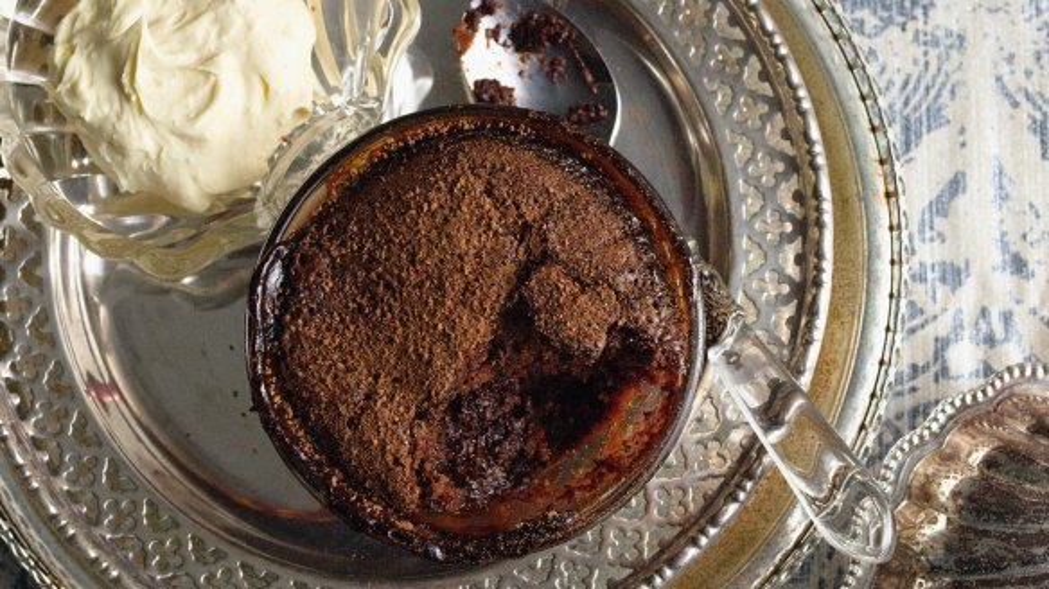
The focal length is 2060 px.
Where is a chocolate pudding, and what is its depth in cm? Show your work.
Pixel: (475, 327)
Edges: (255, 360), (687, 298)
Apparent span = √((687 − 255)² + (360 − 298)²) = 436 px
True span ≈ 10.3 cm
Distance from the camera = focal length × true span ÷ apparent span = 2060 × 10.3 ÷ 436 = 48.7 cm
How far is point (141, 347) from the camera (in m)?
0.571
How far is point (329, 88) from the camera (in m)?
0.554
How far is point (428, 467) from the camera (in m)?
0.488
